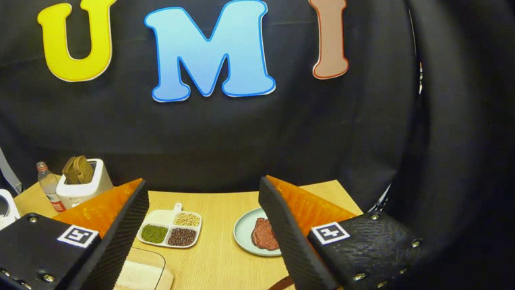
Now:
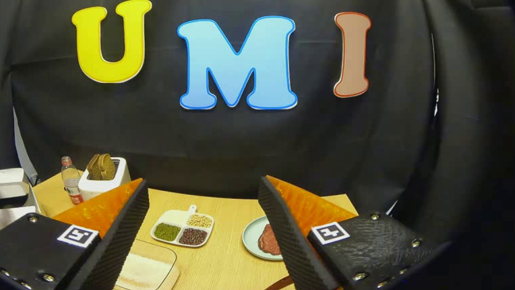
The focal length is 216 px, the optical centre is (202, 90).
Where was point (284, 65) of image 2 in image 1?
[258, 48]
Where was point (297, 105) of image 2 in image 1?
[276, 90]
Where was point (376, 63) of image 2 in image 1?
[355, 43]
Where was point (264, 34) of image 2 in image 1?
[235, 17]
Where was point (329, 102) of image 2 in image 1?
[309, 85]
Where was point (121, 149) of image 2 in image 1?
[97, 150]
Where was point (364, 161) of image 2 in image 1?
[351, 144]
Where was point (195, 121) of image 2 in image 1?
[169, 114]
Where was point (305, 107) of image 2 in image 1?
[284, 92]
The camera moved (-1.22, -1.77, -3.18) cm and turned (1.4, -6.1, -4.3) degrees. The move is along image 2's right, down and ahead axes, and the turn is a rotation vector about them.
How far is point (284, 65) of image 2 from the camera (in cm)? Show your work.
Match in image 1: (258, 48)
Lens distortion: too large to triangulate
Depth ~ 58.5 cm
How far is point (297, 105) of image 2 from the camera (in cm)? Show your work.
Match in image 1: (276, 90)
Lens distortion: too large to triangulate
Depth ~ 58.9 cm
